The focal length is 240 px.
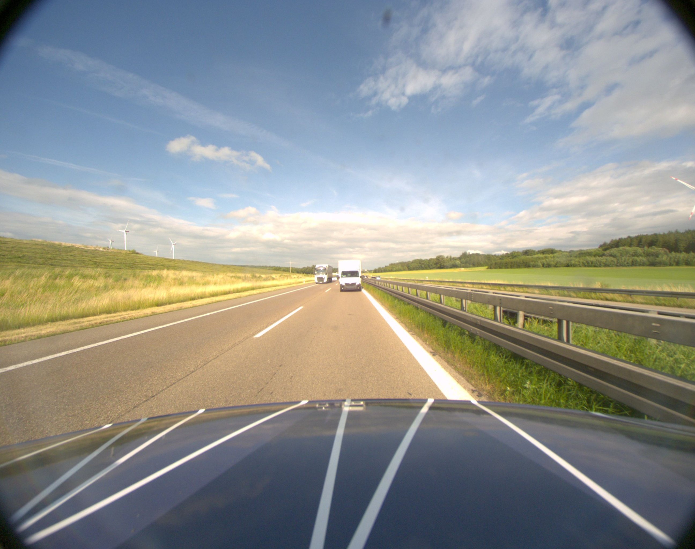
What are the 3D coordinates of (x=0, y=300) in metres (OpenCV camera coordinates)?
(-18.80, 1.24, 13.16)

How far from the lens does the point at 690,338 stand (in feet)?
10.5

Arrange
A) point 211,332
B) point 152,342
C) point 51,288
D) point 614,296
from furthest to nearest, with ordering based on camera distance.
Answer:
point 51,288, point 614,296, point 211,332, point 152,342

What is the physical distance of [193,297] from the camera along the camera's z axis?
1945cm

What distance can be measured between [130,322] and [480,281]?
32.8 metres

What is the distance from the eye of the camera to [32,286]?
61.3 feet

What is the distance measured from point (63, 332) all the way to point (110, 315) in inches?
174

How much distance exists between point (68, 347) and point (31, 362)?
1.22 metres

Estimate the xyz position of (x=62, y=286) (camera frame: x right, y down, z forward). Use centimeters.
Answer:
(-2270, 73, 1934)

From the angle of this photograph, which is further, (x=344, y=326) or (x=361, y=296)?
(x=361, y=296)

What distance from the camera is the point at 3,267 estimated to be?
2446 centimetres

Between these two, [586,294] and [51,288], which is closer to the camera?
[586,294]

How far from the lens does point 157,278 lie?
112 ft

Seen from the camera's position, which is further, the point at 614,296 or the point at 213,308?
the point at 614,296

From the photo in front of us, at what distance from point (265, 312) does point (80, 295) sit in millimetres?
15185

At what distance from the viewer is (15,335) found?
8494mm

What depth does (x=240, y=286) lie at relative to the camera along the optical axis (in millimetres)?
29037

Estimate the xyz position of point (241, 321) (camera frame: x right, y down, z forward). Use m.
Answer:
(-4.12, 1.70, 9.39)

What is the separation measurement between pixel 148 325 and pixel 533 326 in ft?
39.3

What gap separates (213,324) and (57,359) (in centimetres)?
376

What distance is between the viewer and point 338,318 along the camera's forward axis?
951 centimetres

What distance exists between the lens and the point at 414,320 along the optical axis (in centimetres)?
754

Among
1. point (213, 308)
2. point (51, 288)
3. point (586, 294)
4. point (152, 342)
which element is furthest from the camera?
point (51, 288)
